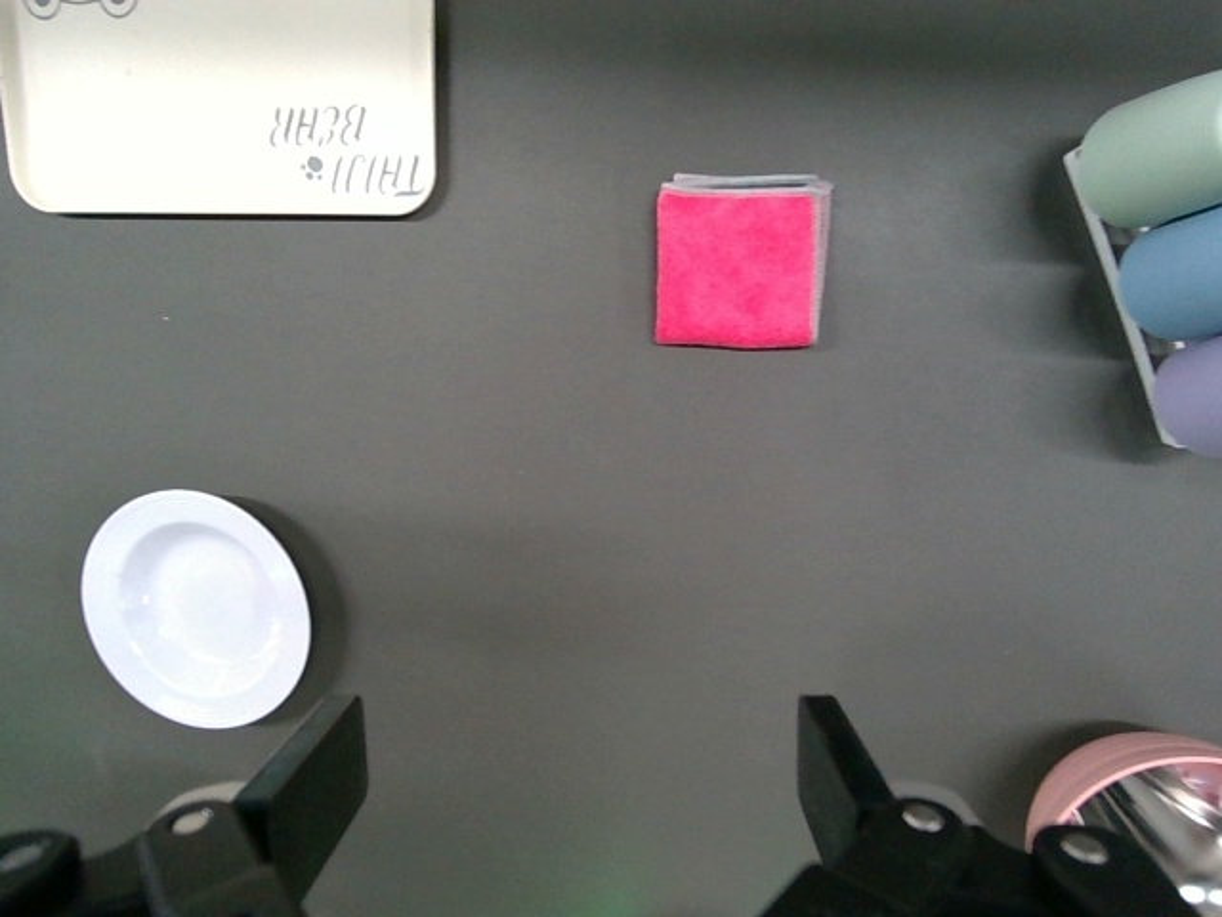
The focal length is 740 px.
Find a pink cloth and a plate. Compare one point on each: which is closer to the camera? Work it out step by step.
Pink cloth: at (739, 239), depth ≈ 53.7 cm
Plate: at (193, 597), depth ≈ 67.5 cm
Comparison: 53.7 < 67.5
Closer to the camera: pink cloth
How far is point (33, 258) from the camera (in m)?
0.650
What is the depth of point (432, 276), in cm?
59.4
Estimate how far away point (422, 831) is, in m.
0.687
